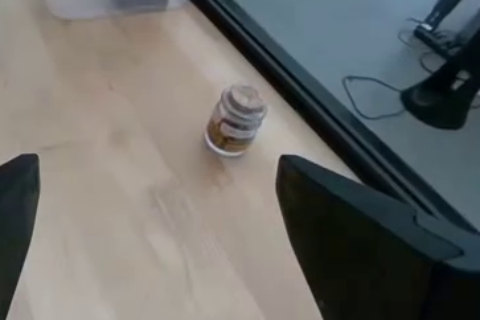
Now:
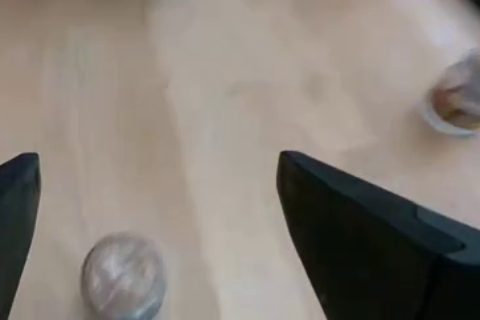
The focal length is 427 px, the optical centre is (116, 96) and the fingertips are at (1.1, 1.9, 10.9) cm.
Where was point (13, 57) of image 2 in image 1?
out of view
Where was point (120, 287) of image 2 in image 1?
out of view
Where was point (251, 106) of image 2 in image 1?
[67, 161]
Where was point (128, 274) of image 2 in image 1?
out of view
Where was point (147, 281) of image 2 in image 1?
out of view
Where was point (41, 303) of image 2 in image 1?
out of view
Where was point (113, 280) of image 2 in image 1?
out of view
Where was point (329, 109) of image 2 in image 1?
[133, 153]
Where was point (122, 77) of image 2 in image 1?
out of view
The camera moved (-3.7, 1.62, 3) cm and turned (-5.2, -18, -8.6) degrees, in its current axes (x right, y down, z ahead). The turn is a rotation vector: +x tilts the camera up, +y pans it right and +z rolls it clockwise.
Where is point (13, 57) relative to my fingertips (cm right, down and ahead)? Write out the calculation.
Match in image 1: out of view, so can't triangulate
Depth ≈ 34.7 cm
Right of the camera = (x - centre x) * depth / focal length = (13 - 116) * 34.7 / 427 = -8.4 cm
Down from the camera = (y - centre y) * depth / focal length = (57 - 96) * 34.7 / 427 = -3.2 cm
From the fingertips = (right, down, depth) - fingertips = (-8.4, -3.2, 34.7) - (1.1, 1.9, 10.9) = (-9.5, -5.1, 23.8) cm
Between the fingers? no
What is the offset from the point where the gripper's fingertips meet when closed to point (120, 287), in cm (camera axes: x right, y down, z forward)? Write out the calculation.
Match in image 1: out of view, so can't triangulate
Depth ≈ 18.5 cm
Right of the camera = (x - centre x) * depth / focal length = (120 - 116) * 18.5 / 427 = 0.2 cm
Down from the camera = (y - centre y) * depth / focal length = (287 - 96) * 18.5 / 427 = 8.3 cm
From the fingertips = (right, down, depth) - fingertips = (0.2, 8.3, 18.5) - (1.1, 1.9, 10.9) = (-0.9, 6.4, 7.6) cm
Between the fingers? no
